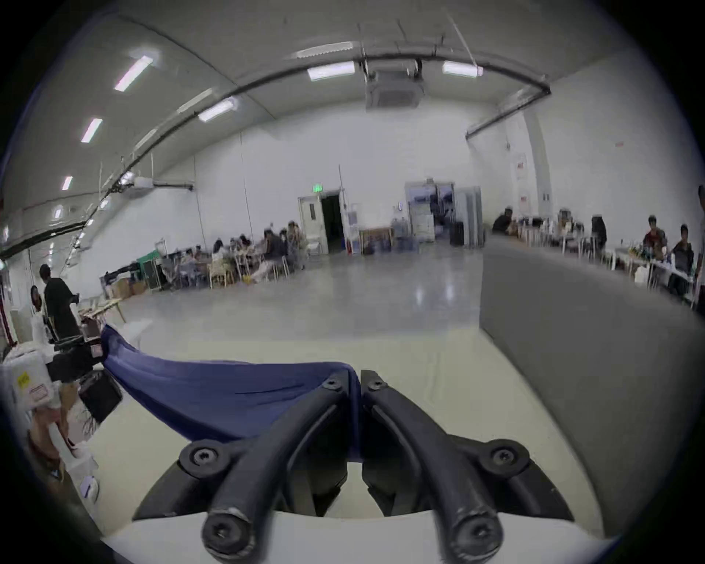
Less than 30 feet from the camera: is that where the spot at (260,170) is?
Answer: Yes.
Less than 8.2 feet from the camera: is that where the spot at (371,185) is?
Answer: No.
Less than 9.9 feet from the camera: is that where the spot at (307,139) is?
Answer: No.
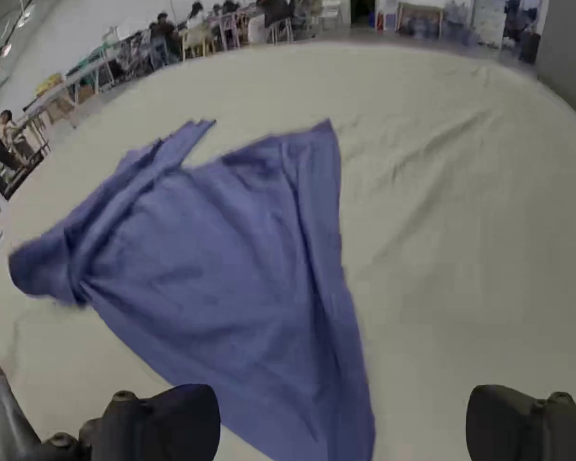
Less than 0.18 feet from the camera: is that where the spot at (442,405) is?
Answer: No.
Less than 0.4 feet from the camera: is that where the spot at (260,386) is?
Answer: No.
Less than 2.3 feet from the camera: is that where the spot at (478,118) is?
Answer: Yes.
